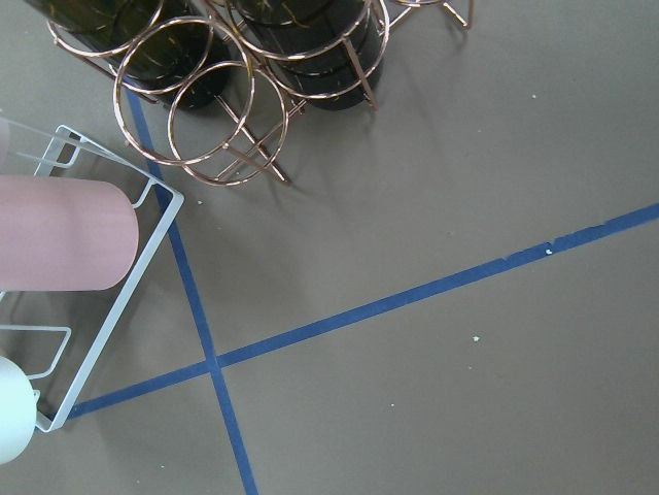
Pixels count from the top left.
From the lens, the surface at (163, 422) is about 384 millimetres away.
The image puts the surface at (650, 71) at a depth of 322 millimetres.
The depth of the surface at (545, 231) is 330 millimetres.
The estimated depth of the surface at (110, 464) from the camera is 391 millimetres.
The surface at (110, 464) lies at a distance from the surface at (436, 205) of about 333 millimetres.
